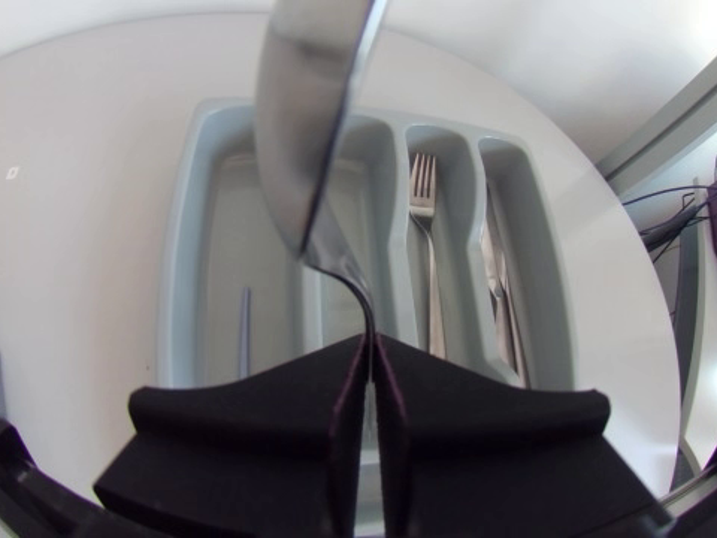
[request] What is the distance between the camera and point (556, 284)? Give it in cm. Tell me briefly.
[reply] I'd say 24 centimeters.
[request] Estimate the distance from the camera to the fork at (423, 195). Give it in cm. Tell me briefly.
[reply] Its depth is about 28 centimeters.
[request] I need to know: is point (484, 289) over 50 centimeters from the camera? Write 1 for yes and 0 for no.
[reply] 0
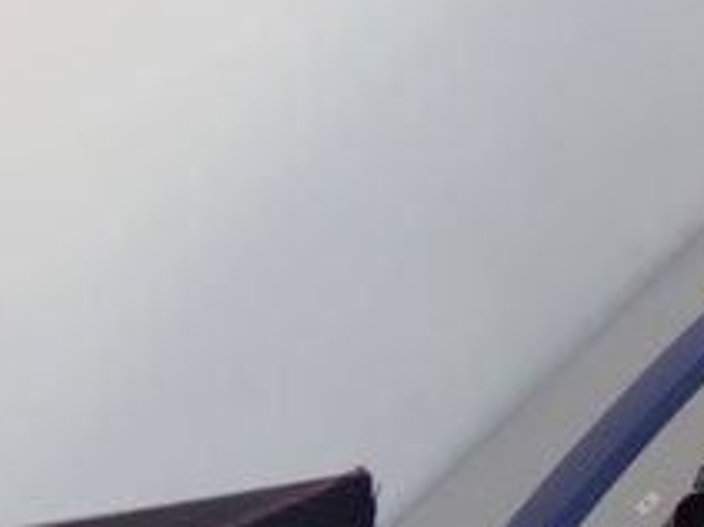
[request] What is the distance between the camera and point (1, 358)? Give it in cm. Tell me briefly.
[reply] I'd say 69 centimeters.
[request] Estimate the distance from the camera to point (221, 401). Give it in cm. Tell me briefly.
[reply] Its depth is about 72 centimeters.
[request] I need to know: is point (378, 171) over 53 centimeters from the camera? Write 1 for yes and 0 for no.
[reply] 1
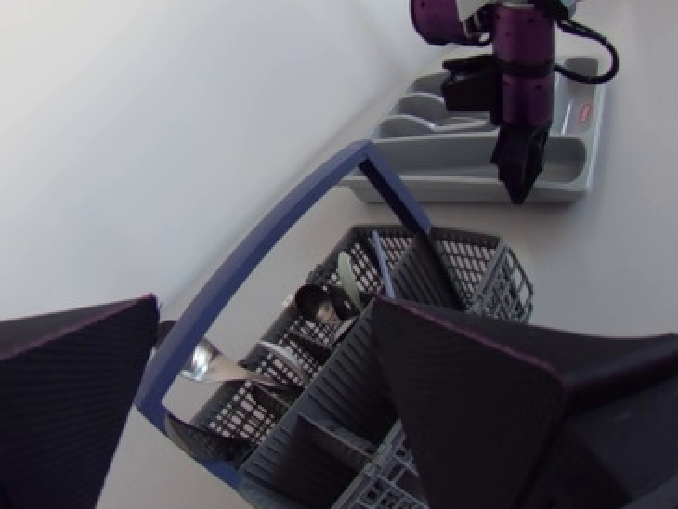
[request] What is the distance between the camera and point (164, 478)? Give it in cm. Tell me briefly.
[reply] I'd say 41 centimeters.
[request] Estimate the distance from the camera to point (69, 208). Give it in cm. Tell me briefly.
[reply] Its depth is about 60 centimeters.
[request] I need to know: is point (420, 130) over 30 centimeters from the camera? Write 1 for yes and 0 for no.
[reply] 1
